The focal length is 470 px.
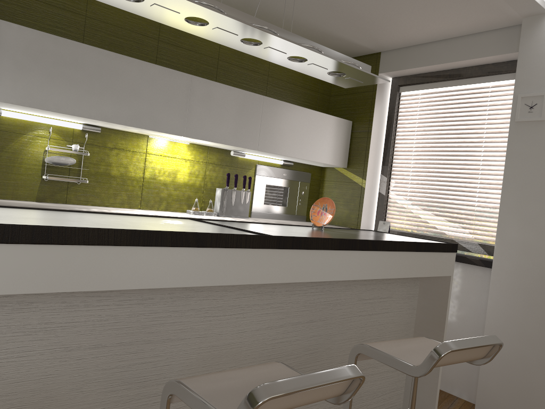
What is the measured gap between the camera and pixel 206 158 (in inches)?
149

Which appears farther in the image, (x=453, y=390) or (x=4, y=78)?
(x=453, y=390)

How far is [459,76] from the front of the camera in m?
3.77

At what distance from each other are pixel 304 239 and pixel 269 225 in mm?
664

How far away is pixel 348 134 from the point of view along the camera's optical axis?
434cm

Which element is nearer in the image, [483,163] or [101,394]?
[101,394]

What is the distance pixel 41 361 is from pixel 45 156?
180 centimetres

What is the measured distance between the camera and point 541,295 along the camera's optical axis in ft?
9.67

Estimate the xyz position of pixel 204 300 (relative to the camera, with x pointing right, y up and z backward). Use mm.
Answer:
(-283, -401, -1969)

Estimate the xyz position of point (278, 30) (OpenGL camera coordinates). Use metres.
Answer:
(0.03, 0.81, -2.20)

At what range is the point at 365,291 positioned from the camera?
104 inches

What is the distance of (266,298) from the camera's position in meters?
2.19

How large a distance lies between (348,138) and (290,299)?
2.40 meters

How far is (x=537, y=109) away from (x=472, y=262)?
110cm

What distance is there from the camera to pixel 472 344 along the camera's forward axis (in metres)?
1.71

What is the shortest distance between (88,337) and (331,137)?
118 inches

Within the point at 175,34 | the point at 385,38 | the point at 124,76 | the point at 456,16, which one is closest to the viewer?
the point at 124,76

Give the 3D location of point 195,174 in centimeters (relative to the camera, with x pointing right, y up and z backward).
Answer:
(-61, 24, -373)

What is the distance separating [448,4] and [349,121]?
1436mm

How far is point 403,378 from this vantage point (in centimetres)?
297

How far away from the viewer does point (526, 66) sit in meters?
3.12

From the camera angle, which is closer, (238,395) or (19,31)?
(238,395)

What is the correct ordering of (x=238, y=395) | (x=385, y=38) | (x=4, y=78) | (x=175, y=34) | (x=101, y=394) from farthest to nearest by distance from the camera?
(x=385, y=38)
(x=175, y=34)
(x=4, y=78)
(x=101, y=394)
(x=238, y=395)
